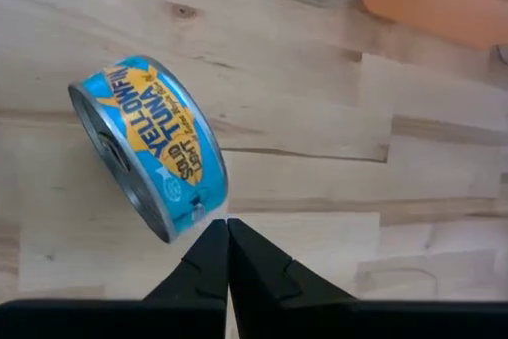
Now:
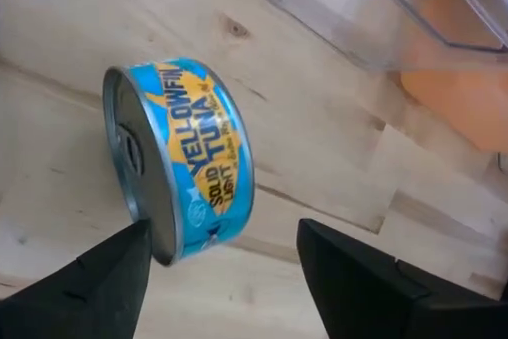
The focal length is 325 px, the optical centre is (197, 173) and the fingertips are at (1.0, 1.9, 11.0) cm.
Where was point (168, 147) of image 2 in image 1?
[128, 139]
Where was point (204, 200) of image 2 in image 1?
[175, 176]
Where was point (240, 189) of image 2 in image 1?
[206, 157]
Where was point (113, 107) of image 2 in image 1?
[89, 118]
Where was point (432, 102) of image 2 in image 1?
[405, 17]
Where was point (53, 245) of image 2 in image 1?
[80, 254]
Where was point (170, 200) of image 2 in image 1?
[145, 184]
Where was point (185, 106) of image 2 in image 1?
[134, 99]
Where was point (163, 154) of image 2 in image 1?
[125, 147]
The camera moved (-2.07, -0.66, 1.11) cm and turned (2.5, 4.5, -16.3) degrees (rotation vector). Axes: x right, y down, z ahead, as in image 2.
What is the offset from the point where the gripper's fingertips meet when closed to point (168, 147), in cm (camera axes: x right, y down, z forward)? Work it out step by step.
Same point in image 1: (128, 139)
Lens distortion: small
With the camera's turn undone = (128, 139) rotated by (-2.5, -4.5, 16.3) degrees = (112, 131)
Shift in x = 112 − 168 = -56 px
Pixels from centre = 112 − 197 = -85 px
Depth = (focal length × move right − pixels from centre × move ahead) ÷ shift = (325 × (-2.07) − (-85) × 1.11) ÷ (-56) = (-672.75 − (-94.35)) ÷ (-56) = -578.4 ÷ (-56) = 10.3 cm
Right of the camera = (x − centre x) × depth ÷ focal length = (168 − 197) × 10.3 ÷ 325 = -0.9 cm
Down from the camera = (y − centre y) × depth ÷ focal length = (147 − 173) × 10.3 ÷ 325 = -0.8 cm
From the fingertips = (right, down, depth) − fingertips = (-0.9, -0.8, 10.3) − (1.0, 1.9, 11.0) = (-1.9, -2.7, -0.7) cm
Between the fingers? no
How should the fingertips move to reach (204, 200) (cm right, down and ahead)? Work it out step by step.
Same point in image 1: (175, 176)
Lens distortion: small
With the camera's turn undone = (175, 176) rotated by (-2.5, -4.5, 16.3) degrees = (148, 180)
Shift in x = 148 − 204 = -56 px
Pixels from centre = 148 − 197 = -49 px
Depth = (focal length × move right − pixels from centre × move ahead) ÷ shift = (325 × (-2.07) − (-49) × 1.11) ÷ (-56) = (-672.75 − (-54.39)) ÷ (-56) = -618.36 ÷ (-56) = 11.0 cm
Right of the camera = (x − centre x) × depth ÷ focal length = (204 − 197) × 11.0 ÷ 325 = 0.2 cm
Down from the camera = (y − centre y) × depth ÷ focal length = (200 − 173) × 11.0 ÷ 325 = 0.9 cm
From the fingertips = (right, down, depth) − fingertips = (0.2, 0.9, 11.0) − (1.0, 1.9, 11.0) = (-0.8, -1.0, 0.0) cm
Between the fingers? yes
